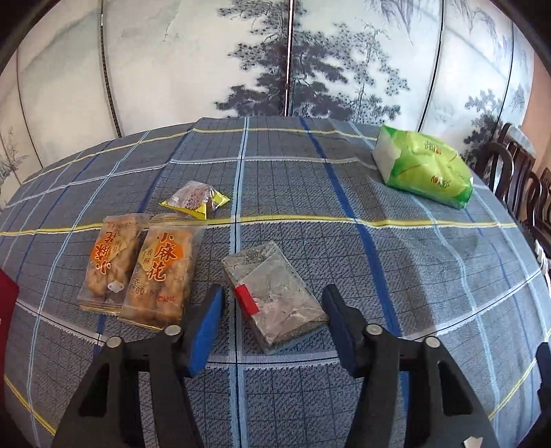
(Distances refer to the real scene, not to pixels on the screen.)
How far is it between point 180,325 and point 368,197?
0.204 metres

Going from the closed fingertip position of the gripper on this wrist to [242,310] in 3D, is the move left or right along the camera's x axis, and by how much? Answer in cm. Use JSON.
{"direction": "left", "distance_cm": 1.8}

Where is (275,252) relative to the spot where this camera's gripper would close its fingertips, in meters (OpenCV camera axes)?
(0.001, -0.024, -0.003)

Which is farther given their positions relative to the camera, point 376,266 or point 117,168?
point 117,168

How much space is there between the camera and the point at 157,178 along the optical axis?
0.223 meters

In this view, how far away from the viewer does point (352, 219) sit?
183 millimetres

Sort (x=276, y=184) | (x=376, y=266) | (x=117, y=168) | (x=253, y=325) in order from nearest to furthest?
(x=253, y=325) < (x=376, y=266) < (x=276, y=184) < (x=117, y=168)

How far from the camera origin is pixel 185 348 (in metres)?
0.067

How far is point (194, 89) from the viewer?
416 millimetres

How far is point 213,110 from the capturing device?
468 millimetres

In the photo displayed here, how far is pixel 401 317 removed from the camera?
12.2cm

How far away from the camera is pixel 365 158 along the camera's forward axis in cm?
26.6

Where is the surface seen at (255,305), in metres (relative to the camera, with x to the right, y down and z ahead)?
(-0.010, 0.036, 0.104)

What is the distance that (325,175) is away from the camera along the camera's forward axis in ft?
0.760

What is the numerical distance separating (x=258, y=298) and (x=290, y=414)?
0.071 metres

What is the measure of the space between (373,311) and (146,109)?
0.649 meters

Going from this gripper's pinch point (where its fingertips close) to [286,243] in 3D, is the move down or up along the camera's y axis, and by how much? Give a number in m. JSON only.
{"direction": "up", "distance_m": 0.028}

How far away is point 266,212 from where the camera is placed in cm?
18.7

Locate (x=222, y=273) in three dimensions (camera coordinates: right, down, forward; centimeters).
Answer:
(-3.7, 2.8, 14.6)

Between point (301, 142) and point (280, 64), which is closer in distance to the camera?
point (301, 142)

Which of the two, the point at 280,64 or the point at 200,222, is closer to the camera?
the point at 200,222

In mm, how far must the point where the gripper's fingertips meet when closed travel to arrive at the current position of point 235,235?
59

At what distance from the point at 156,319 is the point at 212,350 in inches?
1.53

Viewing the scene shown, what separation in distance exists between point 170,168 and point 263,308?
21.6 centimetres

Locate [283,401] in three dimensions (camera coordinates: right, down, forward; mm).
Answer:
(5, 93, 91)

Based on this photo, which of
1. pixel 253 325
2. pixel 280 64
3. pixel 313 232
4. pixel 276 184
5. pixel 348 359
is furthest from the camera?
pixel 280 64
